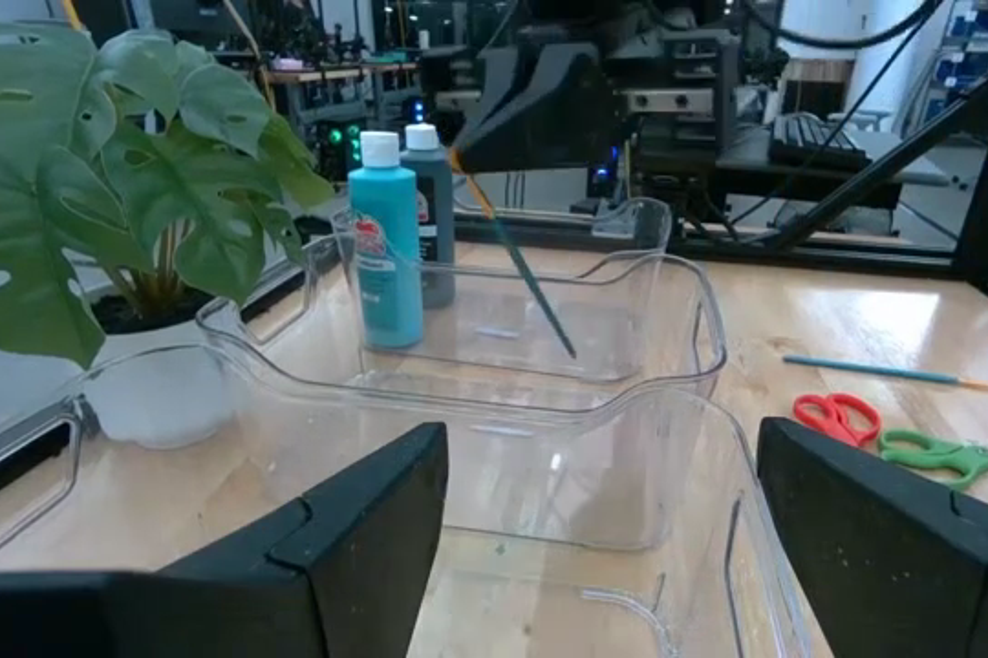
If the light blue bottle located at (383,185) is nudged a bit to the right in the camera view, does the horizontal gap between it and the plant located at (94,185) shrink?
no
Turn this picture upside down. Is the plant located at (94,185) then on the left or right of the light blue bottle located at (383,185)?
right
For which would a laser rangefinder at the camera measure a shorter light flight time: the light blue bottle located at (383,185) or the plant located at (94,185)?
the plant
